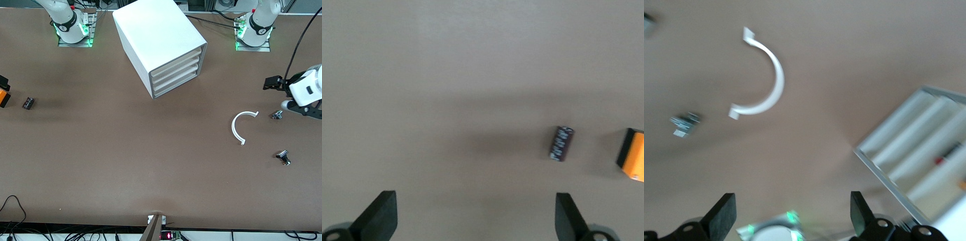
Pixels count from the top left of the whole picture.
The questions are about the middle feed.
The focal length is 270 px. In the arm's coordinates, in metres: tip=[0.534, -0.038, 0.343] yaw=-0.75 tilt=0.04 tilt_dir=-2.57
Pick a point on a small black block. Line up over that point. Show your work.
Small black block: pixel (561, 142)
Going straight down, the gripper lands at: (490, 103)
Gap right in the image ≈ 0.127 m
Gap up in the image ≈ -0.067 m
Image right, in the arm's axes = (cos(yaw), sin(yaw)) = (cos(-0.75), sin(-0.75)) = (0.732, -0.682)
Image up, in the arm's axes = (-sin(yaw), cos(yaw)) = (0.682, 0.732)
Move = gap right * image right + gap up * image up = 0.127 * (0.732, -0.682) + (-0.067) * (0.682, 0.732) = (0.047, -0.136) m
New position = tip + move = (0.534, -0.038) + (0.047, -0.136) = (0.581, -0.174) m
Distance to move = sqrt(0.047^2 + (-0.136)^2) = 0.144 m
Already lined up (within 0.02 m)? 0.144 >= 0.02, so no
